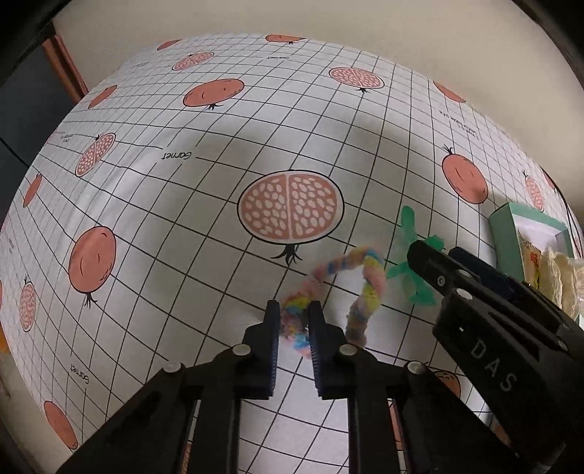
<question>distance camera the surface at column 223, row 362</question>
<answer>6.9 centimeters</answer>
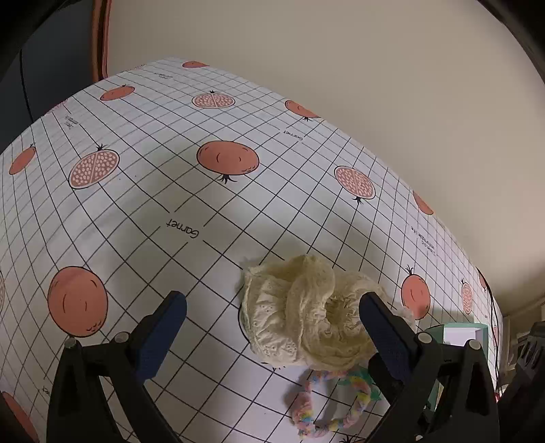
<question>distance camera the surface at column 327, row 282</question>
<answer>13.3 centimeters</answer>
